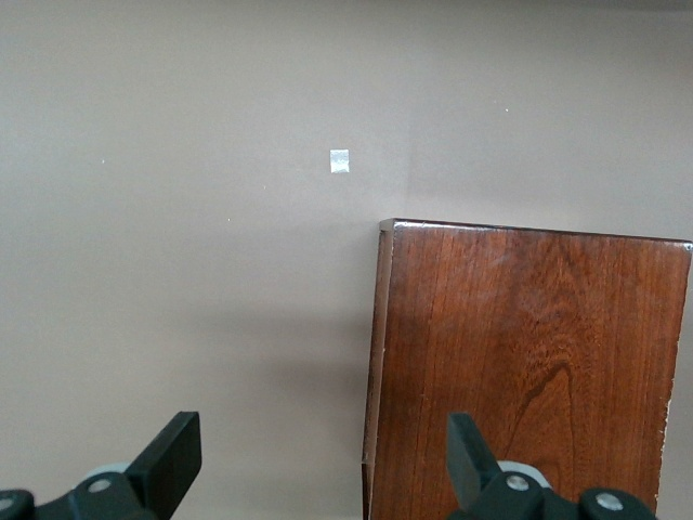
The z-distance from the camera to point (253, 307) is 572 mm.
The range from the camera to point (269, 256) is 567 mm.
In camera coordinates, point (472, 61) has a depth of 544 mm.
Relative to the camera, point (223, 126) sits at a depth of 552 mm.
